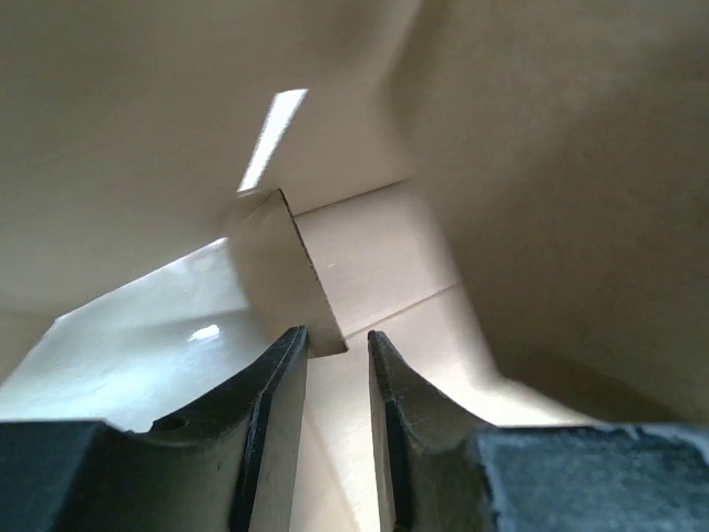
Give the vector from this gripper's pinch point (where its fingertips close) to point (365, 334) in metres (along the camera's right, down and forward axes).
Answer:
(0.010, 0.005, 0.050)

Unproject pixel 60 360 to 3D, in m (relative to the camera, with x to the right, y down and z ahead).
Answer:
(-0.108, 0.033, 0.154)

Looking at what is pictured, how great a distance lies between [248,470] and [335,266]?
0.134 meters

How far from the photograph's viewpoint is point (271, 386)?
0.095 meters

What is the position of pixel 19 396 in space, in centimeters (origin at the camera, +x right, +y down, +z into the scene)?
(-11.8, 4.4, 14.7)

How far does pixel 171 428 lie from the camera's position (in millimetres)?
70

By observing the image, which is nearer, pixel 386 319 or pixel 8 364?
pixel 8 364

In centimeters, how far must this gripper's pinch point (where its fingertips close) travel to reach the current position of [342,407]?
5.1

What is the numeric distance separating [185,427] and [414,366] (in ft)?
0.471

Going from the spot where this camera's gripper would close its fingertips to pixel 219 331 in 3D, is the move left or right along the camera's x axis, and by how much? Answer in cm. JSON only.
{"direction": "left", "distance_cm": 5.0}

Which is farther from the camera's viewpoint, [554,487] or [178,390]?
[178,390]

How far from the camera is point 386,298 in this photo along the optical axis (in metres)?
0.206

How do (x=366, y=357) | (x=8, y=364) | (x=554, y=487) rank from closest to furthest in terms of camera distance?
(x=554, y=487)
(x=8, y=364)
(x=366, y=357)

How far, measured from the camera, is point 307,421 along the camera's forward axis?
0.179 m

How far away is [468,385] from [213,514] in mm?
169

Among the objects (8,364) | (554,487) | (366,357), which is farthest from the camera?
(366,357)

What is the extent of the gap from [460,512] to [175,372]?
15.0cm

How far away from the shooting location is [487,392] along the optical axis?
0.211 m

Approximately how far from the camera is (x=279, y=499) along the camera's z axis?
0.098 m

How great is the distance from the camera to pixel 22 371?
0.149 metres

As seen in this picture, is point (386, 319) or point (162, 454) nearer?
point (162, 454)

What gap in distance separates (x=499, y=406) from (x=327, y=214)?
125mm

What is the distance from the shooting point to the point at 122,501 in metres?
0.039

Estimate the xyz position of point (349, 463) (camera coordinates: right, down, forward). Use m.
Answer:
(-0.005, 0.082, 0.181)

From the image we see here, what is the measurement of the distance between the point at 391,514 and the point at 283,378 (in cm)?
4.0

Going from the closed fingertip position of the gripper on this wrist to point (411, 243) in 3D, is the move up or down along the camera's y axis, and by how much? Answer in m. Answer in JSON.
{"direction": "up", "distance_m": 0.038}

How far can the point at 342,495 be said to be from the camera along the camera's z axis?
0.177m
